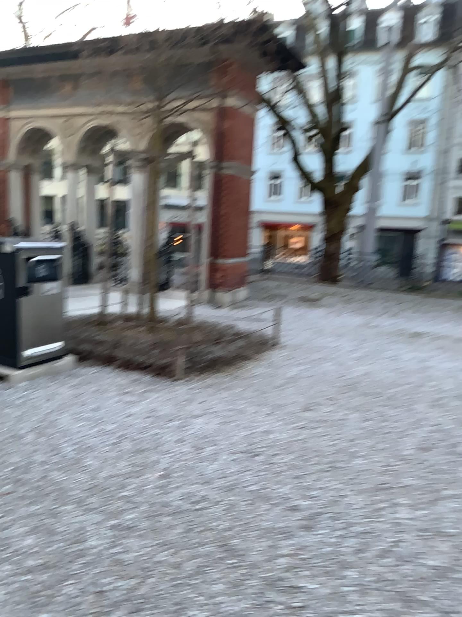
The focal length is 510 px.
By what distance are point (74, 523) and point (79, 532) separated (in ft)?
0.31

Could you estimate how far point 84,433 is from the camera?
150 inches

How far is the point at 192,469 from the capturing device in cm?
332

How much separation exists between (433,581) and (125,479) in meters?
1.78

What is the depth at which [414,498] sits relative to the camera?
3.10 metres

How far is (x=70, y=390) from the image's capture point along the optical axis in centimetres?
478

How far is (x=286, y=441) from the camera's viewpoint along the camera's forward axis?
388 cm

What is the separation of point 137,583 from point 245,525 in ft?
2.23

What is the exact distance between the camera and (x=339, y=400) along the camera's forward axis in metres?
4.87

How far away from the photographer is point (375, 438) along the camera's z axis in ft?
13.1

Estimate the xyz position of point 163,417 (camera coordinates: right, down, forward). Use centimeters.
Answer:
(-56, 96, 427)

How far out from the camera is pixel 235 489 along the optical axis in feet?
10.2

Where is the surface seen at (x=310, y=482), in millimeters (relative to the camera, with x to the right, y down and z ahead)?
(510, 1142, 3236)

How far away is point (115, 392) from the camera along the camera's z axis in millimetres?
4828

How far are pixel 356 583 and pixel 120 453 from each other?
5.93ft

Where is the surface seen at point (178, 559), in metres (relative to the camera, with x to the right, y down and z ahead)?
(-0.25, 1.22, 2.42)
